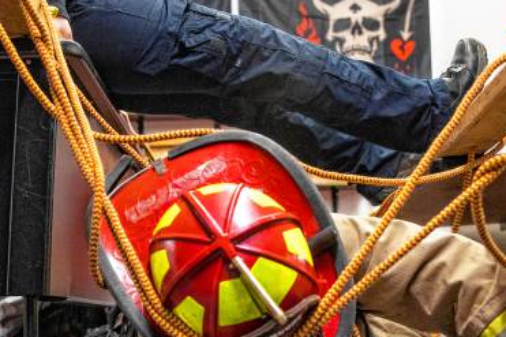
| closer to viewer the black boot located at [464, 68] vs the helmet shell located at [239, 186] | helmet shell |
